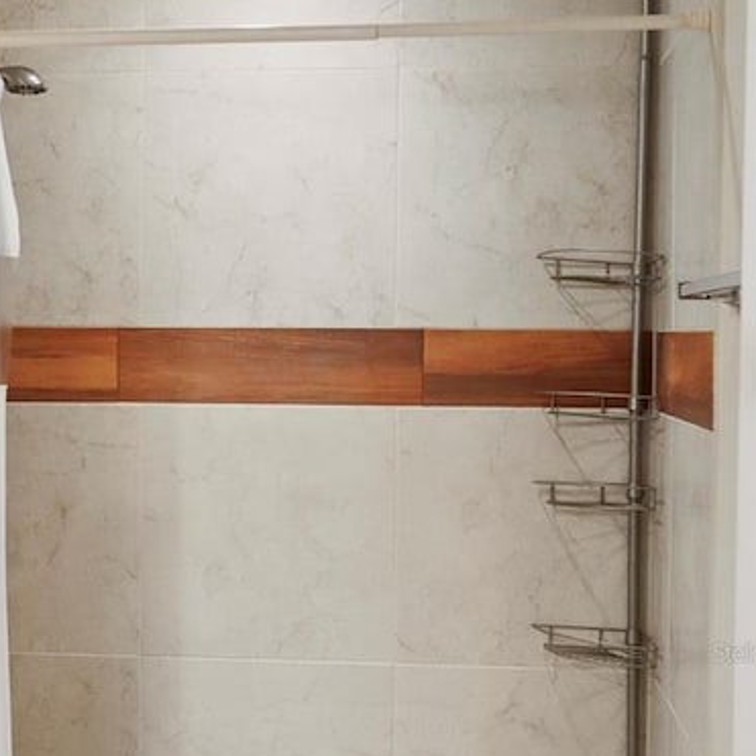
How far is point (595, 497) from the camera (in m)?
3.656
